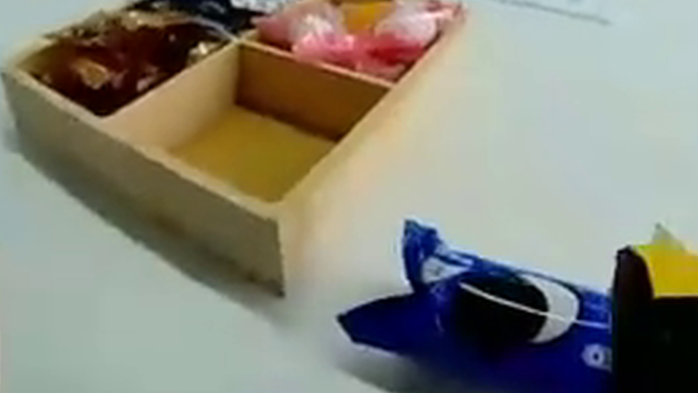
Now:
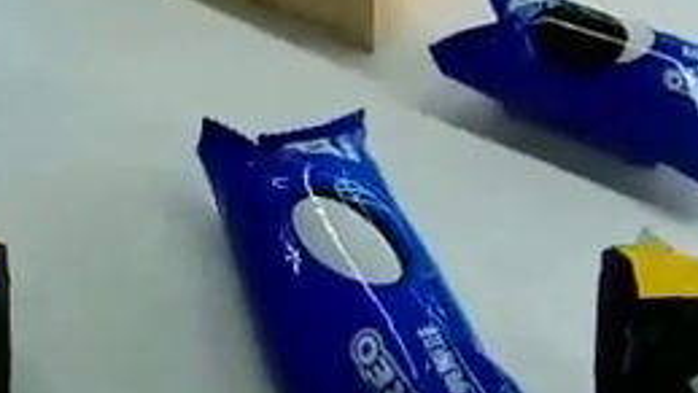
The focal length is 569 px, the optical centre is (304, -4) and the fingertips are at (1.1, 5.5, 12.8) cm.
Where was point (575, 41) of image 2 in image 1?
[492, 312]
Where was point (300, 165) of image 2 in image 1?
out of view
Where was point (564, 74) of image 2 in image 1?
[479, 351]
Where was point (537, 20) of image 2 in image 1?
[450, 292]
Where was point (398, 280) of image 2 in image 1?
out of view
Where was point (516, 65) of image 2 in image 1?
[430, 337]
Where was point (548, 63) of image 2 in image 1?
[461, 341]
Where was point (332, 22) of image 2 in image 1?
[243, 264]
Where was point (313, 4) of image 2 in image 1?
[223, 244]
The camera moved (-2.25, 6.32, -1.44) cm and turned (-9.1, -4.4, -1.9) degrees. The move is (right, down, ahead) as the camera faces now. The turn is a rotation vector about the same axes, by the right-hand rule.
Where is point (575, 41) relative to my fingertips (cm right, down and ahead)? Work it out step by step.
Match in image 1: (492, 312)
Lens distortion: too large to triangulate
Depth ≈ 17.0 cm
Right of the camera ≈ 8.8 cm
Down from the camera ≈ 1.5 cm
From the fingertips = (right, down, depth) − fingertips = (8.8, 1.5, 17.0) − (1.1, 5.5, 12.8) = (7.7, -4.0, 4.2) cm
Would closing now pinch that exact spot? no
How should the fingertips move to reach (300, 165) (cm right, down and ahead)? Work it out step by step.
Match in image 1: out of view, so can't triangulate
Depth ≈ 13.7 cm
Right of the camera = (x − centre x) × depth ÷ focal length = (300 − 304) × 13.7 ÷ 569 = -0.1 cm
Down from the camera = (y − centre y) × depth ÷ focal length = (165 − (-4)) × 13.7 ÷ 569 = 4.1 cm
From the fingertips = (right, down, depth) − fingertips = (-0.1, 4.1, 13.7) − (1.1, 5.5, 12.8) = (-1.2, -1.4, 0.9) cm
Would closing now pinch that exact spot? maybe
